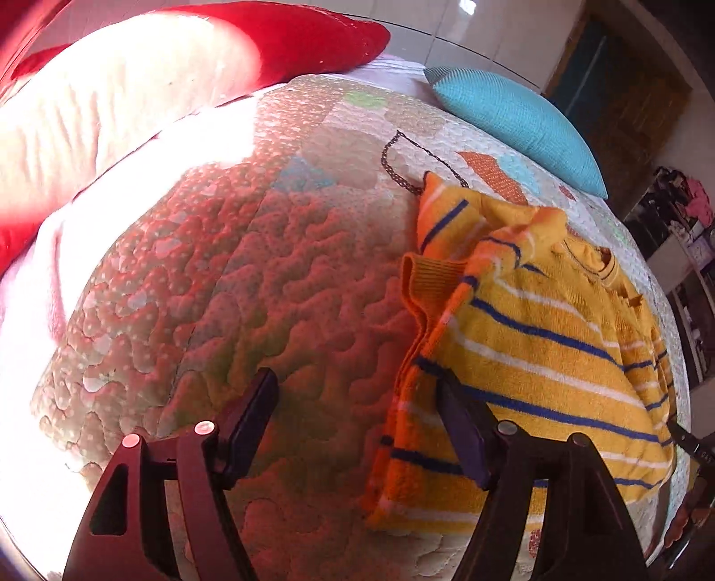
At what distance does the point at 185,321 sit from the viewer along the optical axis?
0.390ft

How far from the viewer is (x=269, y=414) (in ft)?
0.328

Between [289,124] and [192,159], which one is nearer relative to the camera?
[192,159]

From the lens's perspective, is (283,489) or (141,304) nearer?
(283,489)

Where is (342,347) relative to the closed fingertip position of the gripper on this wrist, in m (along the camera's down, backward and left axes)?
(-0.010, -0.006, 0.006)

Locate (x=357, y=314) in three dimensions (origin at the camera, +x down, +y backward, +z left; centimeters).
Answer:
(0.8, -14.9, -0.2)

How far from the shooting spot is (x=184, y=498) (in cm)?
4.2

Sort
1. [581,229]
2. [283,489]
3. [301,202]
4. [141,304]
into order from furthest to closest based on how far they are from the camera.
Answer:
[581,229], [301,202], [141,304], [283,489]

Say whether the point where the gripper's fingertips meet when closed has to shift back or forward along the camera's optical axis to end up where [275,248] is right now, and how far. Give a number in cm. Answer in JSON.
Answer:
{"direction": "forward", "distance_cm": 2.5}

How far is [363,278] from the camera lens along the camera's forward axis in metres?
0.163

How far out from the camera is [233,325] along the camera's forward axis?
126 millimetres

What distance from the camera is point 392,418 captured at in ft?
0.392

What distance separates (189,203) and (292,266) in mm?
94

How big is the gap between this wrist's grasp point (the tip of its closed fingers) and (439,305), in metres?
0.053

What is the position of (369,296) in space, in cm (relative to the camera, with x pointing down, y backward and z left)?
(-0.1, -15.7, -0.8)

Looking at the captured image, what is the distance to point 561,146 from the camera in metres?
0.351

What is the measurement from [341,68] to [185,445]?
27.53 inches

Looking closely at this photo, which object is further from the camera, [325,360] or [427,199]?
[427,199]

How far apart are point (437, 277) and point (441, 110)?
16.59 inches

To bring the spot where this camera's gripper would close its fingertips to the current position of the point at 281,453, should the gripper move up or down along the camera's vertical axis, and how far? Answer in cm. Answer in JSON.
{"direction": "down", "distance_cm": 3.2}

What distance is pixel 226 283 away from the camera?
136mm

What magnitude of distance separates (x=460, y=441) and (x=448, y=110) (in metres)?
0.510

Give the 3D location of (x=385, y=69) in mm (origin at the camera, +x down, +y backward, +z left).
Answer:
(-740, -655, -101)

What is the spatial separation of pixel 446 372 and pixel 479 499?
0.210 ft

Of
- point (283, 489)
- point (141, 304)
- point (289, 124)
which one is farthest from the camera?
point (289, 124)

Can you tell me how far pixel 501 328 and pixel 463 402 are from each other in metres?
0.059

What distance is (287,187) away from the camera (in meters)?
0.185
